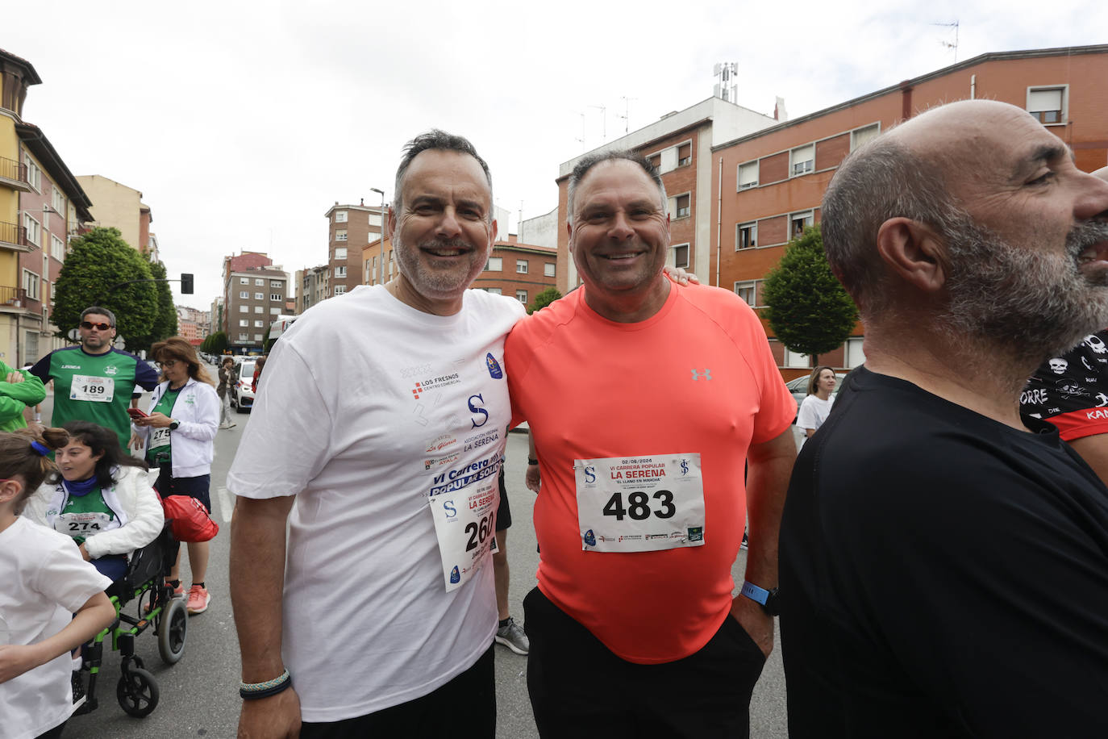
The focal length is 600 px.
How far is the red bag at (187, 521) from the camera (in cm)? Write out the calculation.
Endpoints: (163, 498), (216, 535)
Actual size ≈ 39.8 cm
Size in the image = √((216 − 163)² + (535 − 498)²) = 65 px
Depth = focal length × actual size ÷ size in the image = 600 × 39.8 ÷ 65 = 367.4 cm
